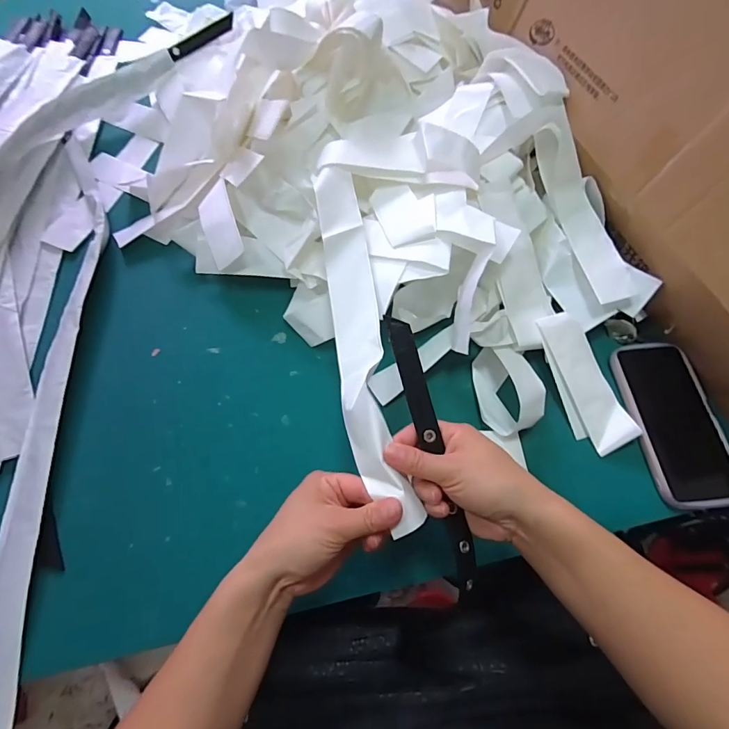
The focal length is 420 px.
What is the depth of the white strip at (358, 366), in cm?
38.8
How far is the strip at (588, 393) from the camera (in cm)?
43.6
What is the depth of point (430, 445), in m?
0.320
